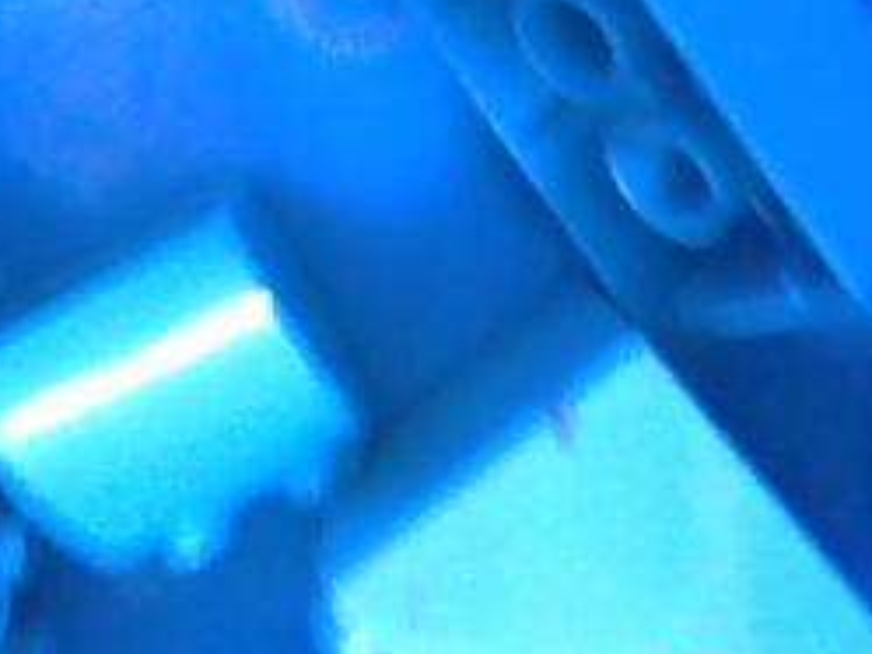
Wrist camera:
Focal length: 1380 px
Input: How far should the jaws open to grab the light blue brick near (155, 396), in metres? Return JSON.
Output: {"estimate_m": 0.032}
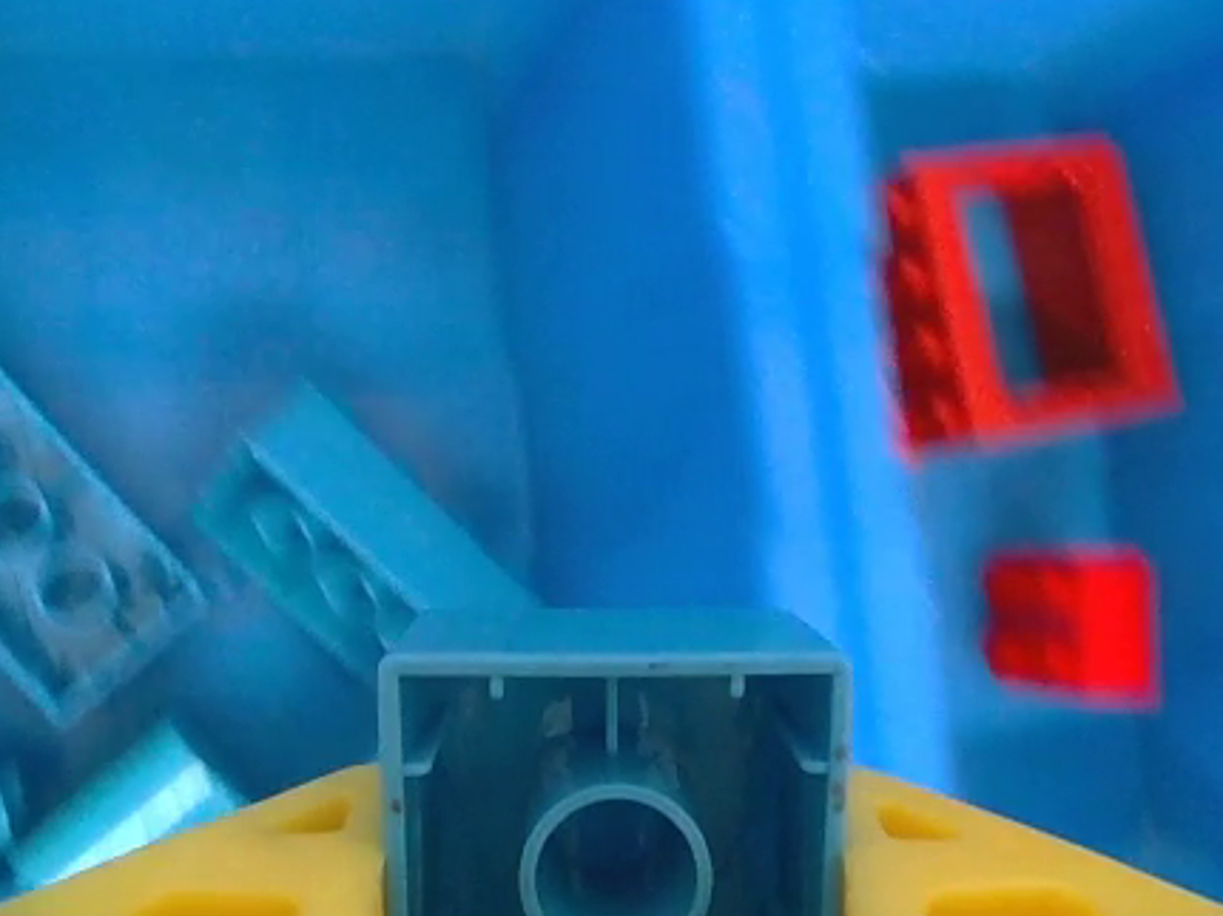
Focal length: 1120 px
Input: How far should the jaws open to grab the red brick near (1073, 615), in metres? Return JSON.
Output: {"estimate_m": 0.038}
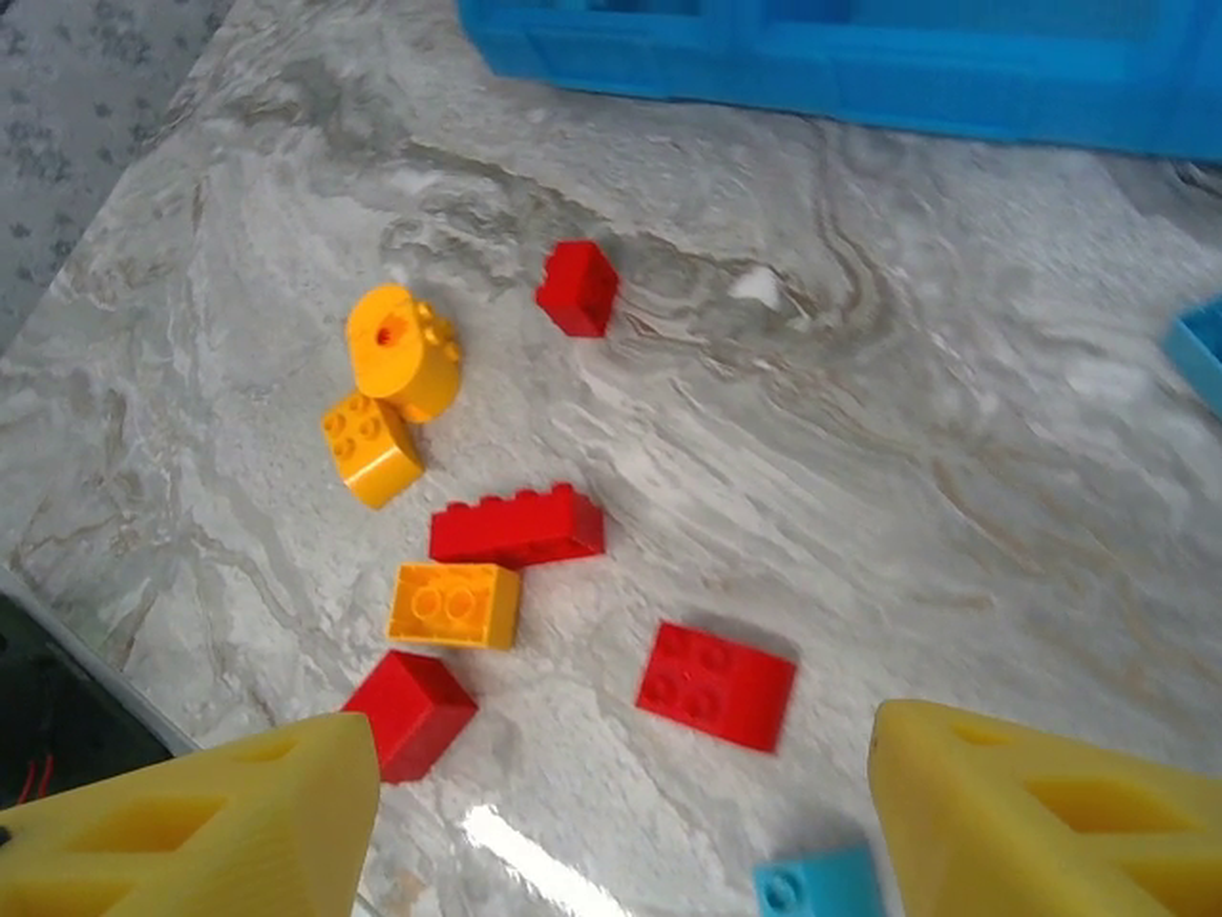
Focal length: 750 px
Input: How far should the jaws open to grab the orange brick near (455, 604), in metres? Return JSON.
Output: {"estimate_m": 0.032}
